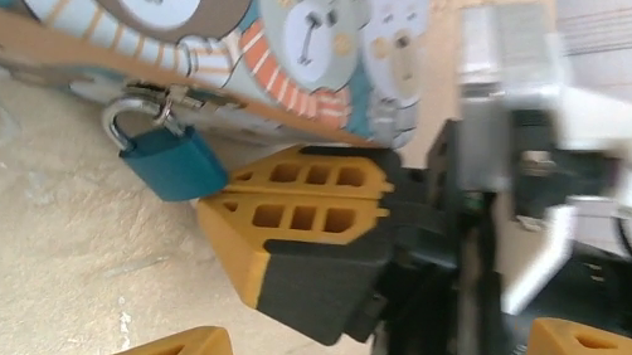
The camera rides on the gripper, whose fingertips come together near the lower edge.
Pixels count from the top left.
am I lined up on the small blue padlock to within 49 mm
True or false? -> false
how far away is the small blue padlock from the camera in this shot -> 148 mm
